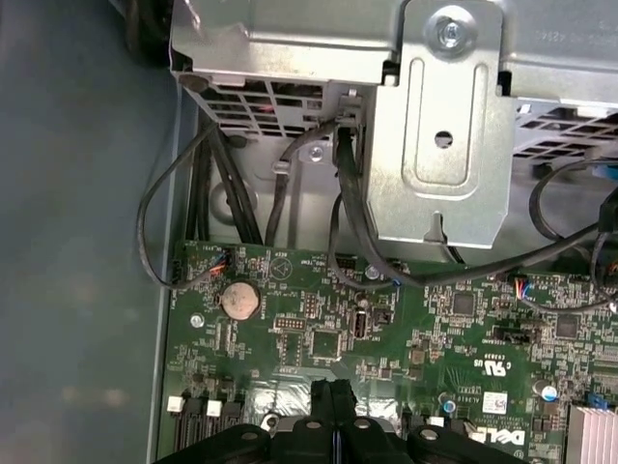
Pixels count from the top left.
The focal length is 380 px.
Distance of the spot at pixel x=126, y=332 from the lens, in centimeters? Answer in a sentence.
The spot at pixel x=126, y=332 is at a depth of 17.1 cm.
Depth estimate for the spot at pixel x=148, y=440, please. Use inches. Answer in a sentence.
The distance between the lens and the spot at pixel x=148, y=440 is 8.1 in.
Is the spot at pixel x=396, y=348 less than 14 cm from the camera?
nope
